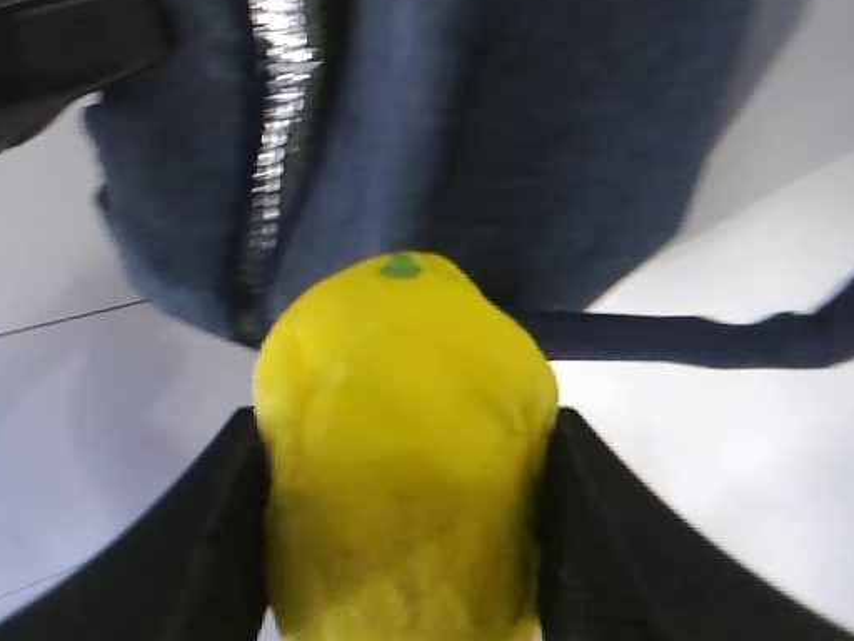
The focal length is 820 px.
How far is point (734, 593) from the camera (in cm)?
7.4
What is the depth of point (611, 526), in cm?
8.6
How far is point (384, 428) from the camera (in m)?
0.10
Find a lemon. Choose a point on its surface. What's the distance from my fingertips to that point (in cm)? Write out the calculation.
Where the fingertips would meet: pixel (402, 463), depth ≈ 12.1 cm
Lemon: pixel (406, 488), depth ≈ 10.1 cm
Ahead = object depth - fingertip depth = 10.1 - 12.1 = -2.0 cm
Right of the fingertips ≈ 0.1 cm
Down from the fingertips ≈ -0.1 cm
Straight-line distance = sqrt(ahead^2 + right^2 + down^2) = sqrt((-2.0)^2 + 0.1^2 + (-0.1)^2) = 2.0 cm
